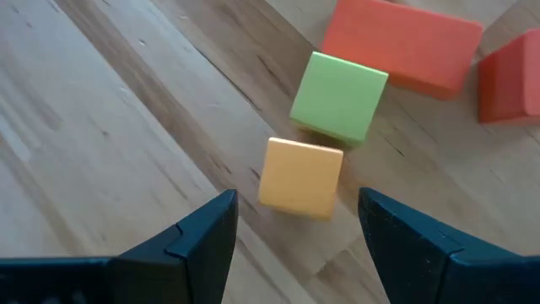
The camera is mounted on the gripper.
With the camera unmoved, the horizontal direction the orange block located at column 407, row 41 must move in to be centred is left.
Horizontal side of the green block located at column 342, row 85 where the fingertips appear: left
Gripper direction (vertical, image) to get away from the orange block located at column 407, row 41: down.
